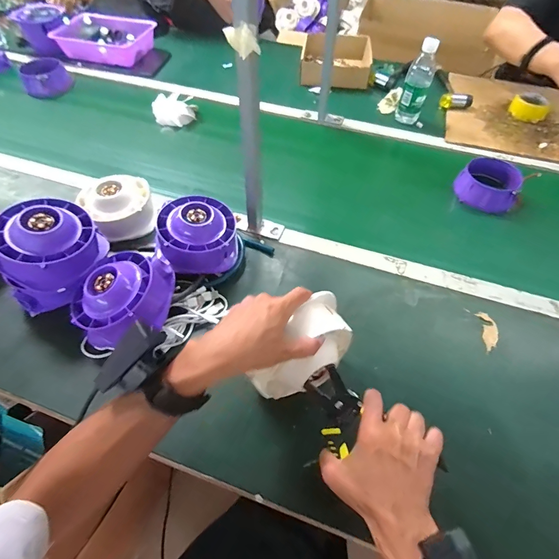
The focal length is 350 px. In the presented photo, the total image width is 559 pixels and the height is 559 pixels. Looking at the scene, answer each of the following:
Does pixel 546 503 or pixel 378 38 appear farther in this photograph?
pixel 378 38

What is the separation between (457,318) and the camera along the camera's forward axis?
569mm

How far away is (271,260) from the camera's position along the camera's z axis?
0.63 m

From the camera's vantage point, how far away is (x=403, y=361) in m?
0.52

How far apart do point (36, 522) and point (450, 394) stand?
0.49 m

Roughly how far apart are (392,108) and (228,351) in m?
0.86

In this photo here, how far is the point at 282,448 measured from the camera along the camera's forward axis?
450 millimetres

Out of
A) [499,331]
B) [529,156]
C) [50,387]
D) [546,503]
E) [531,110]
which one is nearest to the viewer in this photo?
[546,503]

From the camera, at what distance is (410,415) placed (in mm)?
381

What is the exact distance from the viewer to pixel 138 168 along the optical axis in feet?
3.15

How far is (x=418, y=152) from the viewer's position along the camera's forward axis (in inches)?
40.20

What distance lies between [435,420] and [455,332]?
148 mm

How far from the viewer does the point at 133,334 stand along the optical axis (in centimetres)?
32.8

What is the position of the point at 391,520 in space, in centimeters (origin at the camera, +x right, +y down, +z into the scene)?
(10.1, 21.7, 31.5)

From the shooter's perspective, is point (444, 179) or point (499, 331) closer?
point (499, 331)

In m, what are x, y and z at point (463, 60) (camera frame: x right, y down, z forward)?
(0.643, -0.767, 1.223)

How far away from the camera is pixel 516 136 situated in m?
0.86

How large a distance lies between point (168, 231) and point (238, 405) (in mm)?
289

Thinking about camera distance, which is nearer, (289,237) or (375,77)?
(289,237)

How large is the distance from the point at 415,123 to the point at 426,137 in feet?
0.23

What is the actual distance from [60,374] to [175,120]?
0.69m

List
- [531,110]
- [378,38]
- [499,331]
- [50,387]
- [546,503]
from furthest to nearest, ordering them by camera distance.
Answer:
[378,38], [531,110], [499,331], [50,387], [546,503]

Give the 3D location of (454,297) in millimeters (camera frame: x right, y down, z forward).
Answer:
(297, 30, 594)
